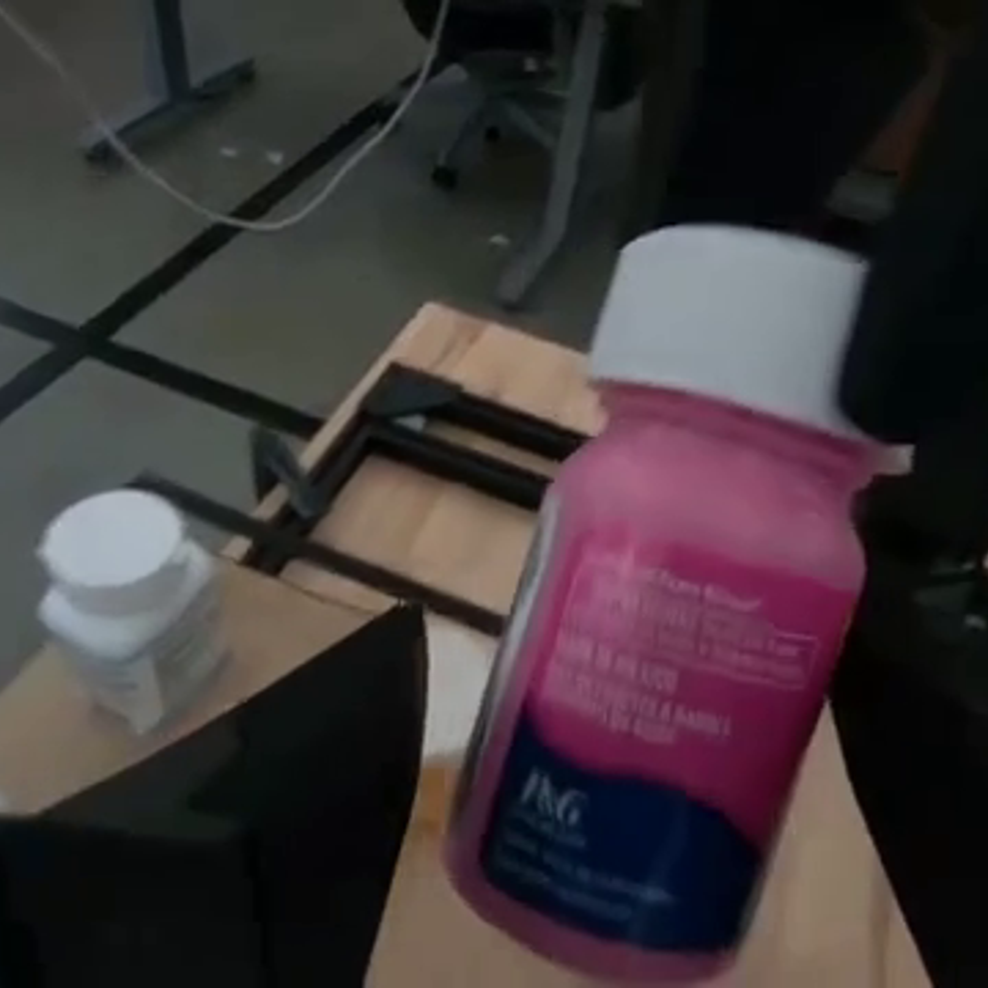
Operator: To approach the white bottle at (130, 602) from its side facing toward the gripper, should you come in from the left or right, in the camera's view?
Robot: right
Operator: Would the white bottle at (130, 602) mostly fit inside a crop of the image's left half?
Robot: yes
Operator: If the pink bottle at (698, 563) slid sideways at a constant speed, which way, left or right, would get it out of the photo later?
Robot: left
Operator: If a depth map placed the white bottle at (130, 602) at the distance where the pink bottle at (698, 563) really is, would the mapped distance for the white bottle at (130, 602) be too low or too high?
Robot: too low
